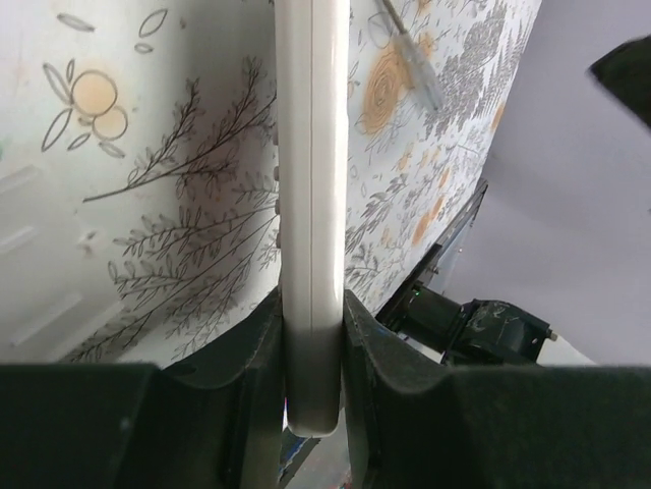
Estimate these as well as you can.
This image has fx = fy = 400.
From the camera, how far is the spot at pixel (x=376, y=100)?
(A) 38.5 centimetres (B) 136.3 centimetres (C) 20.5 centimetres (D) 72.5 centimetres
(C) 20.5 centimetres
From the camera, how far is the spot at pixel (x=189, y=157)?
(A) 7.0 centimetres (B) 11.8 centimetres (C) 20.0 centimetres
(B) 11.8 centimetres
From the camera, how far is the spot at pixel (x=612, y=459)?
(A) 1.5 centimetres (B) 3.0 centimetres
(B) 3.0 centimetres
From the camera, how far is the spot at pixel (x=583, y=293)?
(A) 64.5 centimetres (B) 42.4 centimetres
(A) 64.5 centimetres
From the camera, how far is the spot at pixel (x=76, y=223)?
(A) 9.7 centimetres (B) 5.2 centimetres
(A) 9.7 centimetres
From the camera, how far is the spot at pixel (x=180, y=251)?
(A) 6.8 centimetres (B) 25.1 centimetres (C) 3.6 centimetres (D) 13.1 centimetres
(D) 13.1 centimetres
